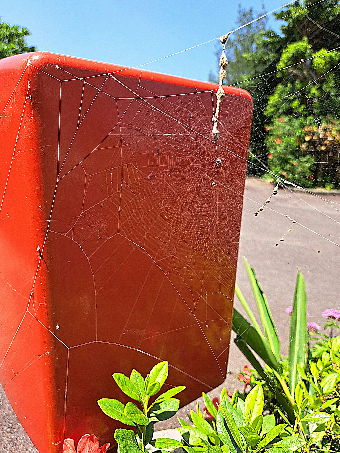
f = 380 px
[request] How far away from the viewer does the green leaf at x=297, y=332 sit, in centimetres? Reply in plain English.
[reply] Measured from the camera, the green leaf at x=297, y=332 is 60.6 centimeters away.
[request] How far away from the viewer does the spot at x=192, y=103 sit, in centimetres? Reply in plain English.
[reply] Measured from the camera, the spot at x=192, y=103 is 50.5 centimeters away.
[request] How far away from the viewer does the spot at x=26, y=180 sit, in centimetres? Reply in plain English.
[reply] Measured from the camera, the spot at x=26, y=180 is 44.2 centimeters away.
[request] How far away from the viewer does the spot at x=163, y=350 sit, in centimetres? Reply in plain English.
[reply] Measured from the camera, the spot at x=163, y=350 is 61.4 centimeters away.
